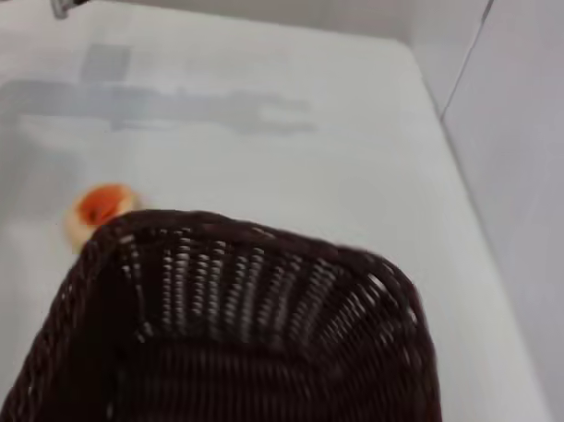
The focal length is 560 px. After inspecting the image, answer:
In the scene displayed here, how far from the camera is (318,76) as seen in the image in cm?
66.5

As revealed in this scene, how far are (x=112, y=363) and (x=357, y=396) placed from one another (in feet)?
0.50

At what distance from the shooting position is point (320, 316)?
0.38m

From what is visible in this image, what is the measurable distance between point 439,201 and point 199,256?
27.4 centimetres

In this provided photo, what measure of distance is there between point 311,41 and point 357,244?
34.6 cm

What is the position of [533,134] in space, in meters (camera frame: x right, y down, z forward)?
(0.196, -0.059, 0.439)

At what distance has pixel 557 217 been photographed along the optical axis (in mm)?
398

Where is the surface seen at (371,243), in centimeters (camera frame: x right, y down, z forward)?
(7.8, 2.8, 48.4)

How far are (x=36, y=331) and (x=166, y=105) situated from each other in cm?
27.9

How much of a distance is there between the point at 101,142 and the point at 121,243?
210 mm

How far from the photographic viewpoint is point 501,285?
0.47m

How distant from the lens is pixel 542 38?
1.403ft

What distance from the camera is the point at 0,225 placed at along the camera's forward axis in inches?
17.08

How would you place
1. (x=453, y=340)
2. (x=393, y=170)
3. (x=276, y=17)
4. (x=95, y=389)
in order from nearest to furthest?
(x=95, y=389), (x=453, y=340), (x=393, y=170), (x=276, y=17)

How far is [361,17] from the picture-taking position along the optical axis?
0.76 meters

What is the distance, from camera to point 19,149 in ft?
1.63

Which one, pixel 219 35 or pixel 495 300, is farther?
pixel 219 35

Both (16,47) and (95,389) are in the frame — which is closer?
(95,389)

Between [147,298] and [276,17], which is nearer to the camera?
[147,298]

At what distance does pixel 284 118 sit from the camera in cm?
59.3

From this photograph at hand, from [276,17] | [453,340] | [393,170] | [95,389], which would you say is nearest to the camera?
[95,389]

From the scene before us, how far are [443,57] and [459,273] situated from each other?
0.28m

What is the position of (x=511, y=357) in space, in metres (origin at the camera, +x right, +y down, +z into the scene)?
(0.172, 0.110, 0.422)
